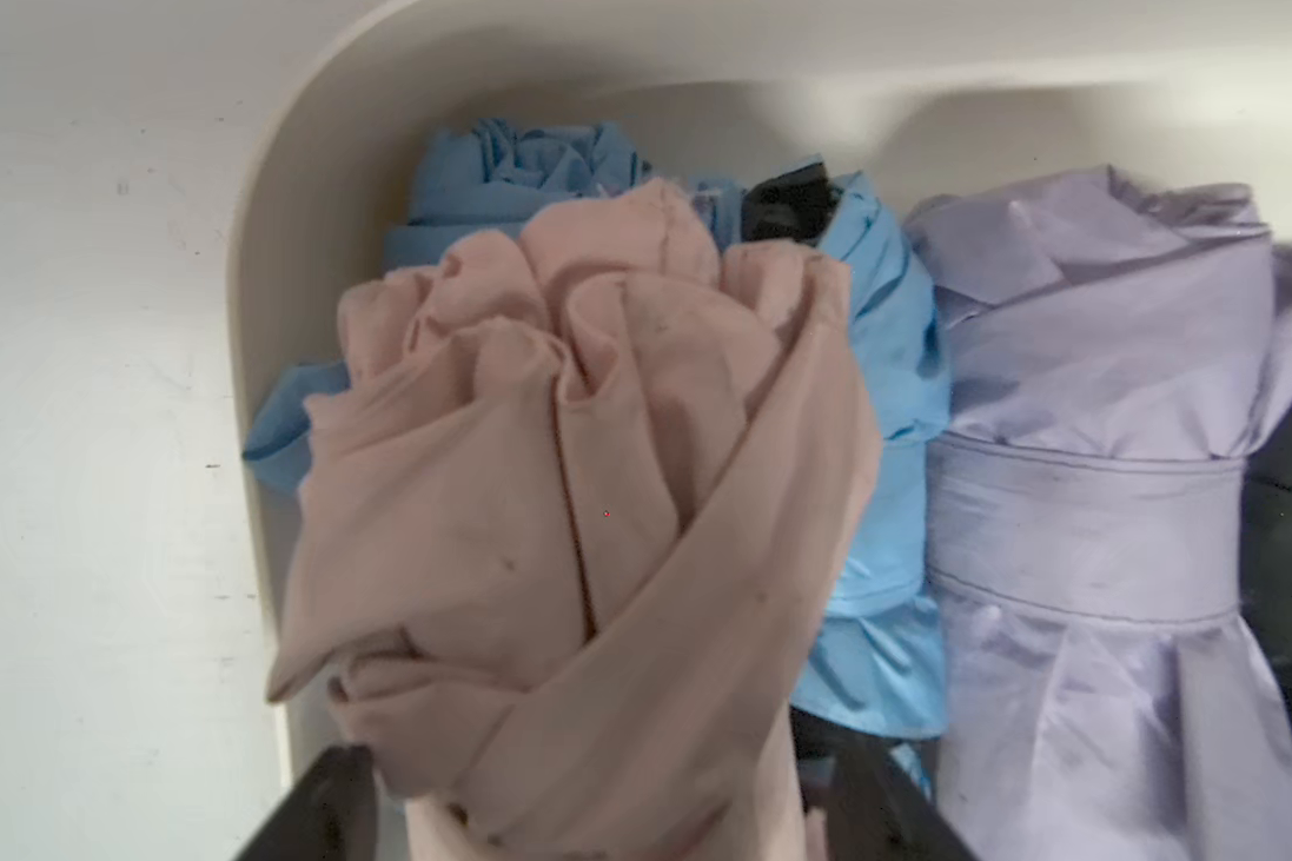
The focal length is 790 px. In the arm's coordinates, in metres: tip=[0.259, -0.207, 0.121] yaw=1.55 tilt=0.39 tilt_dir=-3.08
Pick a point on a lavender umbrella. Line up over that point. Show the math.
Lavender umbrella: pixel (1105, 435)
Where the gripper would land: (620, 500)
Error right in the image ≈ 0.085 m
Error up in the image ≈ 0.030 m
Image right, in the arm's axes = (cos(yaw), sin(yaw)) = (cos(1.55), sin(1.55)) = (0.021, 1.000)
Image up, in the arm's axes = (-sin(yaw), cos(yaw)) = (-1.000, 0.021)
Move = error right × image right + error up × image up = 0.085 × (0.021, 1.000) + 0.030 × (-1.000, 0.021) = (-0.028, 0.086) m
Goal = tip + move = (0.259, -0.207) + (-0.028, 0.086) = (0.231, -0.121) m
Distance to move = √((-0.028)² + 0.086²) = 0.090 m
Lined up to begin with (within 0.02 m)? 0.090 ≥ 0.02, so no
